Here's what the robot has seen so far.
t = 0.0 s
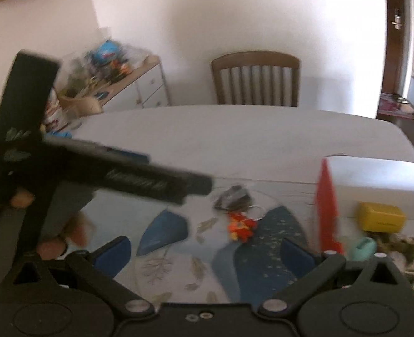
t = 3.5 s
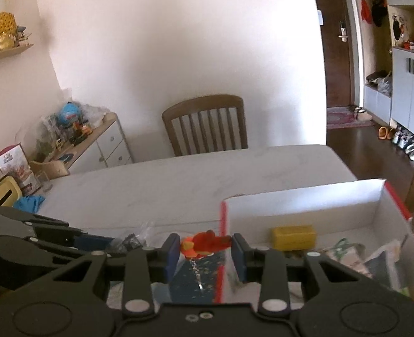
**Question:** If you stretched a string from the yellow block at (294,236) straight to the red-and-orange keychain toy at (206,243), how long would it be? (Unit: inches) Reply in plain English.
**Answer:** Looks like 10.0 in.

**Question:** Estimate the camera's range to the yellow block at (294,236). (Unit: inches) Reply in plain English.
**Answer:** Roughly 13.3 in from the viewpoint.

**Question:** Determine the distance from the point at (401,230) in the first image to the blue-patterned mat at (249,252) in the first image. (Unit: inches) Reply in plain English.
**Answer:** I'd say 9.7 in.

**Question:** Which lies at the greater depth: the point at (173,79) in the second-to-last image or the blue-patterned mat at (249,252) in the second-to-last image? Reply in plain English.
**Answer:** I'd go with the point at (173,79) in the second-to-last image.

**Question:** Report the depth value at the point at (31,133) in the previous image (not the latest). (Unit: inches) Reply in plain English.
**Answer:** Roughly 4.4 in.

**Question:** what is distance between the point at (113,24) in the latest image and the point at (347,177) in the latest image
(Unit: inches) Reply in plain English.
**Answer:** Best guess: 53.2 in.

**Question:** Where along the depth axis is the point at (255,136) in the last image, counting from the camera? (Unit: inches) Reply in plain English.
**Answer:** Maybe 55.3 in.

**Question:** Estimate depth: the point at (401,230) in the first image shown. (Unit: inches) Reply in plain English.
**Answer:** I'd say 10.0 in.

